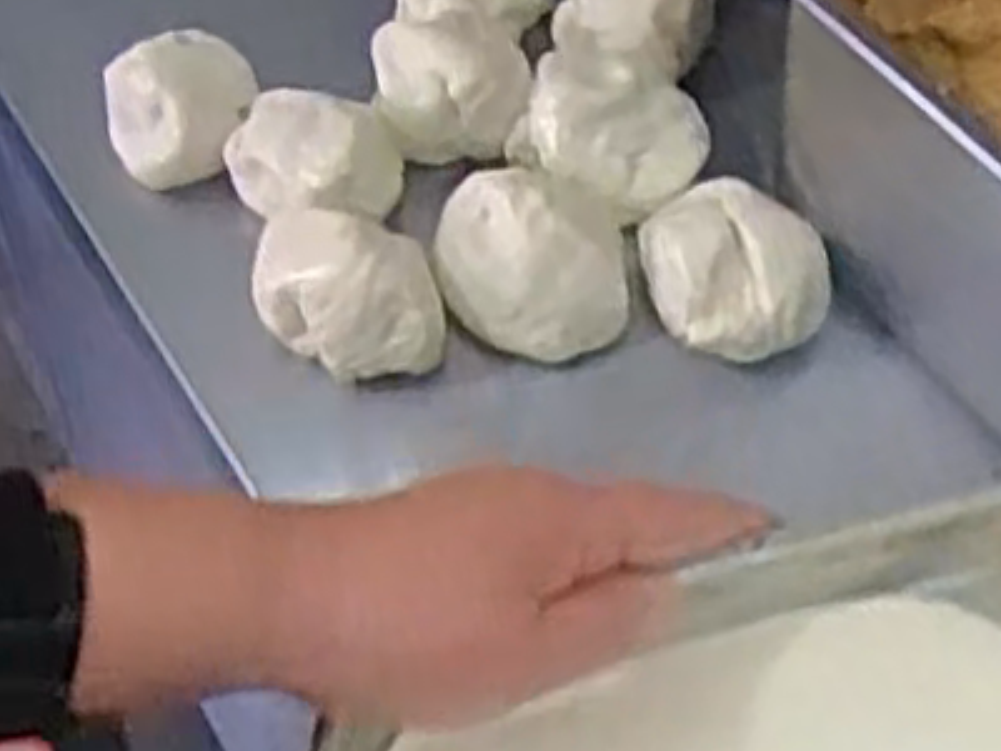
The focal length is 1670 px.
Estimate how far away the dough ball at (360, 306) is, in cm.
65.4
